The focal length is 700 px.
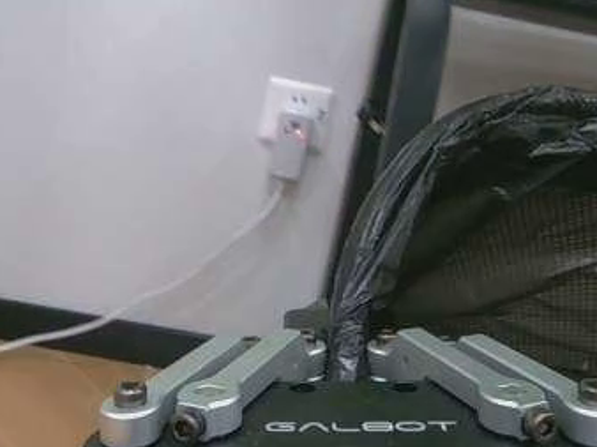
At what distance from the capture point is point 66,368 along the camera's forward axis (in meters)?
0.95

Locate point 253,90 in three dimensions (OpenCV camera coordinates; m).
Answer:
(-0.059, -0.171, 0.886)

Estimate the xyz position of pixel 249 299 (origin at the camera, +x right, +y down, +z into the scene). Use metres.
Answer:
(-0.068, 0.104, 0.974)

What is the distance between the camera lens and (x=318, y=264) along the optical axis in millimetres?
956

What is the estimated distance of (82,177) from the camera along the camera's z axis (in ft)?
3.02

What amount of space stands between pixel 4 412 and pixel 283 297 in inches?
14.67

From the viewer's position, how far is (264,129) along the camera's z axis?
35.18 inches

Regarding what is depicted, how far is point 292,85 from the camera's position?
2.886 ft

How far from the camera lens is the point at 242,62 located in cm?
87.5

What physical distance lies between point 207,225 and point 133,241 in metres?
0.10

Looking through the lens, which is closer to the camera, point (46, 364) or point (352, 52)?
point (352, 52)

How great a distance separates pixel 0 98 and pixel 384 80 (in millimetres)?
500

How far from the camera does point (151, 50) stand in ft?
2.85

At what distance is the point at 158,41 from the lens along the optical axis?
2.841ft

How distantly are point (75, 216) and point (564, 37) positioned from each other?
683 mm

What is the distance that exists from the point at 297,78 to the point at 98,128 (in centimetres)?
26.8

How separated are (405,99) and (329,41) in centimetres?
27.9

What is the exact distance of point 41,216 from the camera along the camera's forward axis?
3.075 feet

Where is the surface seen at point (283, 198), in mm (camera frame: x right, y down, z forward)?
(-21, -34, 930)
